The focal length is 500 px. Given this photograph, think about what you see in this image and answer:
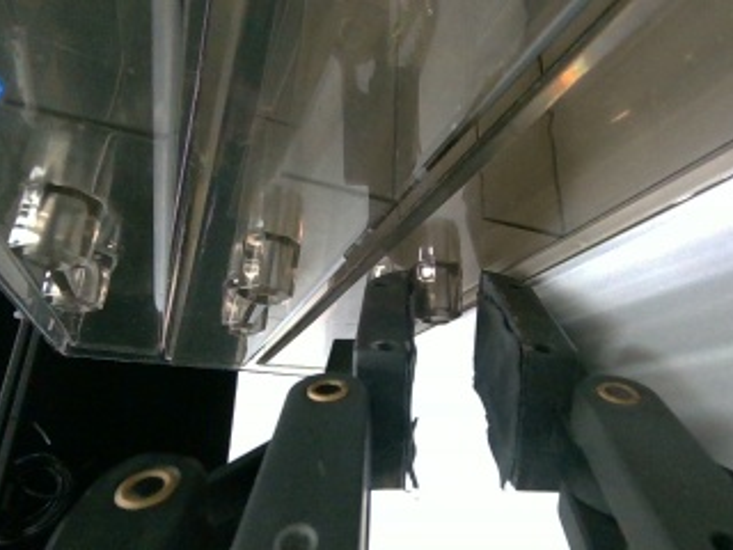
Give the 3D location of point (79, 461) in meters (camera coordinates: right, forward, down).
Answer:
(-0.521, 0.928, 0.340)

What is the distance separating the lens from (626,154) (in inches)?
2.59

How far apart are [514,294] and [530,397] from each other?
2.0 cm

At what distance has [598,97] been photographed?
56mm

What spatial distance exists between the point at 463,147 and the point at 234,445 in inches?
18.47

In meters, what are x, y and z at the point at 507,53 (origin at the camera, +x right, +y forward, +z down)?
(0.015, 0.051, -0.023)

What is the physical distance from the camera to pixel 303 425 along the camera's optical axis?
0.06 meters

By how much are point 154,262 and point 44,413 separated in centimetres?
101.7

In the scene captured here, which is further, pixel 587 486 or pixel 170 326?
pixel 170 326

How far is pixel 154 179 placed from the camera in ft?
0.25

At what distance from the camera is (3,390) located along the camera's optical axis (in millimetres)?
913

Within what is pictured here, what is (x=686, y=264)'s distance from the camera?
0.07m

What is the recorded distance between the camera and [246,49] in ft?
0.15

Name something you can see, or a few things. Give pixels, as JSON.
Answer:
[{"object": "small clear knob", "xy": [436, 269]}, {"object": "smoky clear drawer box", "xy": [255, 138]}]

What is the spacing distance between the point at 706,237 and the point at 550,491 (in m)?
0.04

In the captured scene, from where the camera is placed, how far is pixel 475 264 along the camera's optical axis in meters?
0.09

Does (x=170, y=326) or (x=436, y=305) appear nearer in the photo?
(x=436, y=305)
